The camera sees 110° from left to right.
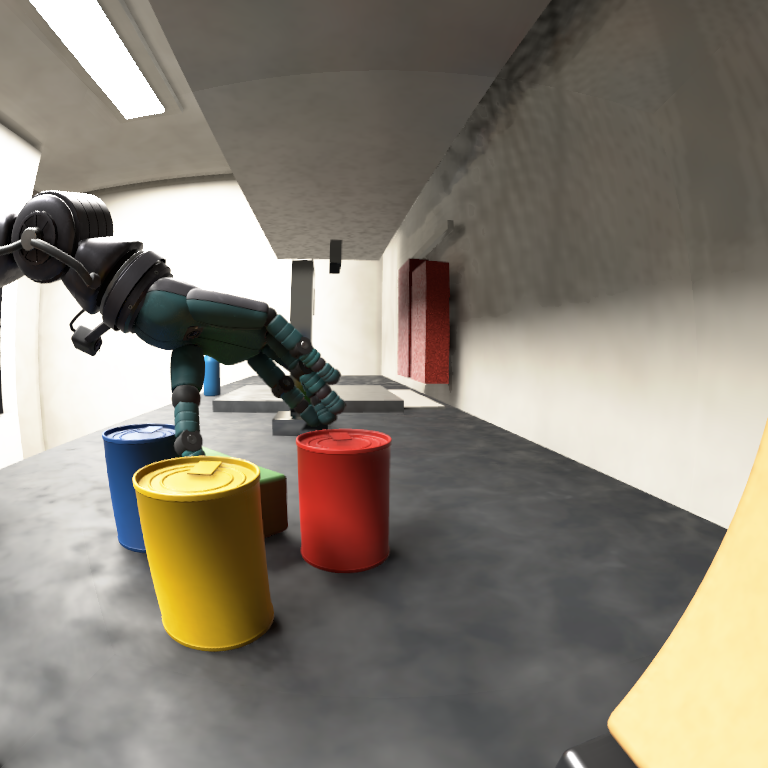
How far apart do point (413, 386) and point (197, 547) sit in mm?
1858

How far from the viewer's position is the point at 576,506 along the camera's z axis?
14.19 inches

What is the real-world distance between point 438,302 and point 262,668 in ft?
3.945

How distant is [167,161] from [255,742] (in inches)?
134.84

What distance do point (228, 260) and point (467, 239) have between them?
2357mm

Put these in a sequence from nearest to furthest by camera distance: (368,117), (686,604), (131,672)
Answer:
(131,672) → (686,604) → (368,117)

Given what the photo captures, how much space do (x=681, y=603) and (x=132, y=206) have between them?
3.872 metres

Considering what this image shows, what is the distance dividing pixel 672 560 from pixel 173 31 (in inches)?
38.15

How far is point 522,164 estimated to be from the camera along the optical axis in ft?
2.603

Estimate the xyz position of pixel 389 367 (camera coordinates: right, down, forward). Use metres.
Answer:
(0.038, -0.114, 2.760)

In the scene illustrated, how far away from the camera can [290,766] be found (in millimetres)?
97

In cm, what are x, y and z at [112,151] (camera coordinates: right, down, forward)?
(-199.6, -170.9, 210.7)

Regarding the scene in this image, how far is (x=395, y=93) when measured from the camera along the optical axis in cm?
70.5

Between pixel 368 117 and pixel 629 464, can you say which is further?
pixel 368 117

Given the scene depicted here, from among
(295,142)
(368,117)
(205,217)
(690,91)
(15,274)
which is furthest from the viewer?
(205,217)

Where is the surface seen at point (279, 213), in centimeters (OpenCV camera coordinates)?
(-42.8, -69.8, 149.5)

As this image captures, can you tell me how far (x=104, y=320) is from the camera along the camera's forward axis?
0.766 ft

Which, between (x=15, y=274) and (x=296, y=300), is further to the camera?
(x=296, y=300)

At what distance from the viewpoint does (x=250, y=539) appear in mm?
176

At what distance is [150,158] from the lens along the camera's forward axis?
235.3 centimetres

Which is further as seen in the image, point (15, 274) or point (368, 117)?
point (368, 117)

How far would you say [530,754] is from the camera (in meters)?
0.100

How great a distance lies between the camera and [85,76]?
3.950 ft
